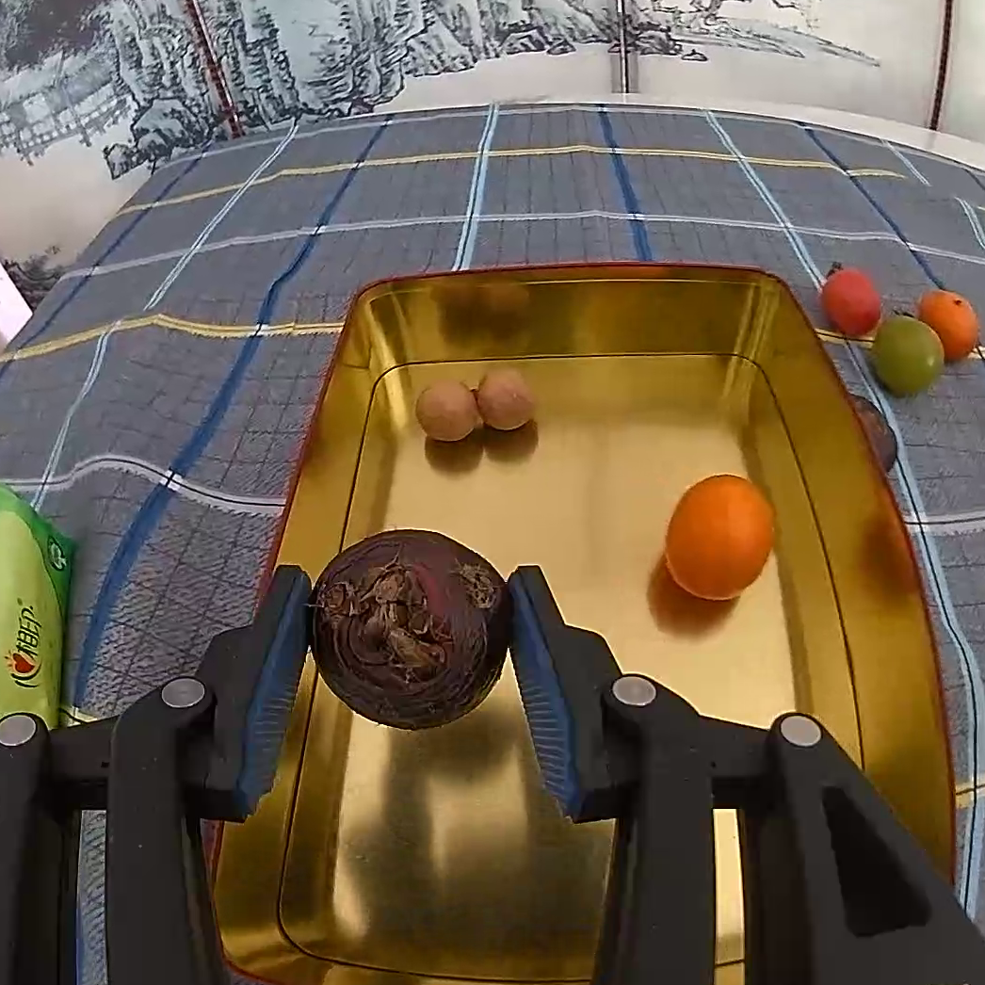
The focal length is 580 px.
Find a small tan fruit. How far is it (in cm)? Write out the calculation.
Position in the image: (447, 411)
Opposite edges: (436, 383), (458, 440)
Span in pixels = sqrt((458 - 436)^2 + (440 - 383)^2) = 61 px
Physical span ≈ 2.3 cm
Distance from the camera = focal length * physical span / span in pixels = 580 * 2.3 / 61 = 21.9 cm
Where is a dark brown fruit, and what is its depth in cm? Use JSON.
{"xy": [411, 611], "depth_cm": 10.4}
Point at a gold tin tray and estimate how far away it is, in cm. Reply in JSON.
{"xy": [400, 871], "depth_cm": 13.0}
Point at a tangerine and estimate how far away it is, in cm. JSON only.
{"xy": [719, 540], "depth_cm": 14.7}
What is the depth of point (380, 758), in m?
0.154
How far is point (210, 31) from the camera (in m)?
0.540
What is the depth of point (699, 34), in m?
0.514
